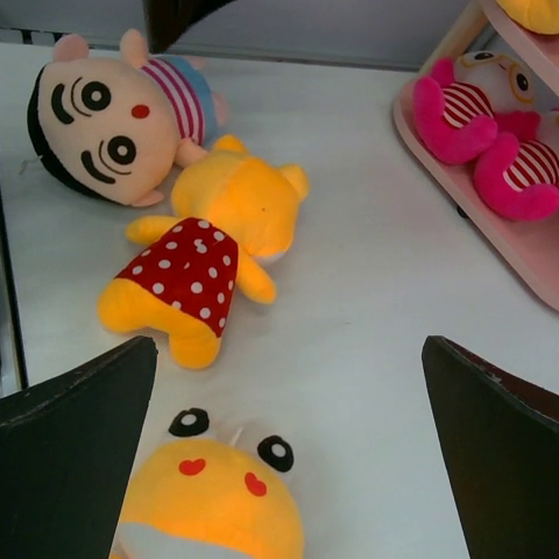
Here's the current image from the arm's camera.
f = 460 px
Question: Where does the pink doll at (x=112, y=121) lie, in m, relative to the point between the gripper's closed fingertips? Use camera axes x right, y down, z forward.
Answer: (-0.137, -0.141, 0.189)

Question: Estimate the yellow bear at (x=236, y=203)'s position minus the fingertip point, component-wise along the camera axes x right, y down, z forward, in m.
Answer: (-0.046, -0.083, 0.210)

